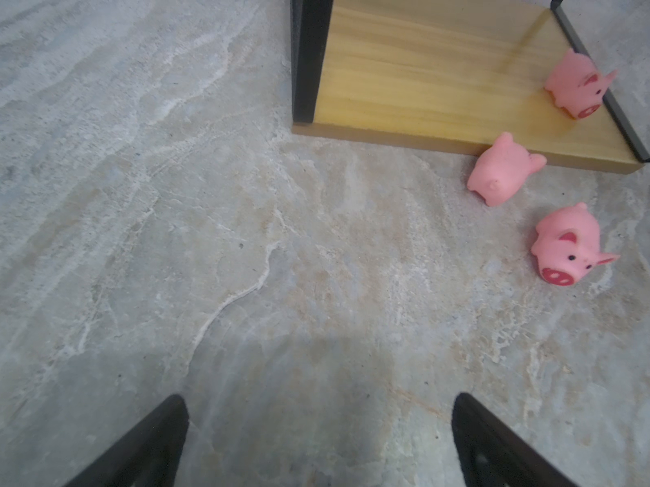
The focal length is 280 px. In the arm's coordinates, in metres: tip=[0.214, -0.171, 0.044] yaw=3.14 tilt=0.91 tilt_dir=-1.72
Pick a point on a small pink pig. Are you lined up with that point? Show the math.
Small pink pig: pixel (564, 249)
Spot straight below the gripper: (304, 404)
Gap right in the picture ≈ 0.151 m
Gap up in the picture ≈ 0.074 m
Picture right, in the arm's axes = (cos(yaw), sin(yaw)) = (cos(3.14), sin(3.14)) = (-1.000, 0.002)
Picture up, in the arm's axes = (-sin(yaw), cos(yaw)) = (-0.002, -1.000)
Move = gap right × picture right + gap up × picture up = 0.151 × (-1.000, 0.002) + 0.074 × (-0.002, -1.000) = (-0.151, -0.074) m
Goal = tip + move = (0.214, -0.171) + (-0.151, -0.074) = (0.063, -0.245) m
Length of the move = √((-0.151)² + (-0.074)²) = 0.168 m
Lined up (within 0.02 m)? 0.168 ≥ 0.02, so no
